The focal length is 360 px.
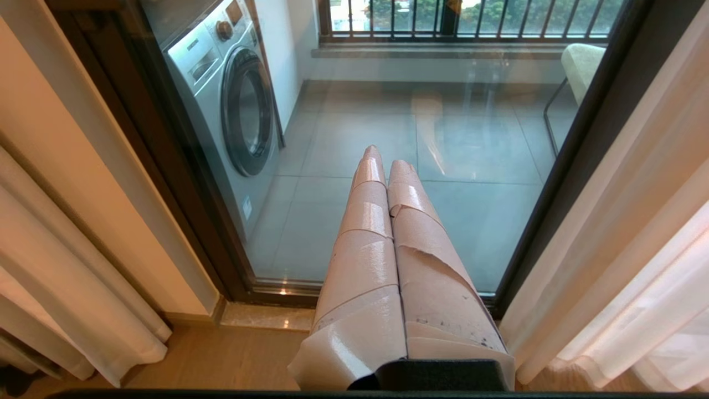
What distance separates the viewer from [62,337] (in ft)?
3.502

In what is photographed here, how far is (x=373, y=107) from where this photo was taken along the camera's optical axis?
0.750 meters

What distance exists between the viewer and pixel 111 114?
0.755 meters

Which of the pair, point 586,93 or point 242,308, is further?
point 242,308

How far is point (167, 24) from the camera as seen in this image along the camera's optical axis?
668 mm

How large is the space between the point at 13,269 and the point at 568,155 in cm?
126.1

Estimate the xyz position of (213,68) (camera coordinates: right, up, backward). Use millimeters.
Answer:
(-294, 291, -738)

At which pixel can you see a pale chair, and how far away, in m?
[581, 63], 0.602 m

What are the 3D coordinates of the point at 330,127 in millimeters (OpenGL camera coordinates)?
(-56, 184, -812)

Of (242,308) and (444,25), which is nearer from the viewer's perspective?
(444,25)

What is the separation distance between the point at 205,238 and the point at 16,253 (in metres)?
0.424

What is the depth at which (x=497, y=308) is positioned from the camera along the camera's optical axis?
1.219 metres

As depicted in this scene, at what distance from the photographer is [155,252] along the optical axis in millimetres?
1014

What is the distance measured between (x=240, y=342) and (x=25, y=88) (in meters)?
0.963

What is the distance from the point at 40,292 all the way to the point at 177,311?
0.451 meters

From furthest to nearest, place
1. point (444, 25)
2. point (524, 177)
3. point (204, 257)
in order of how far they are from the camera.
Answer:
point (204, 257) > point (524, 177) > point (444, 25)

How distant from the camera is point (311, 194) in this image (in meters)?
0.968

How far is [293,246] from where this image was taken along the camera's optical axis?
3.795 feet
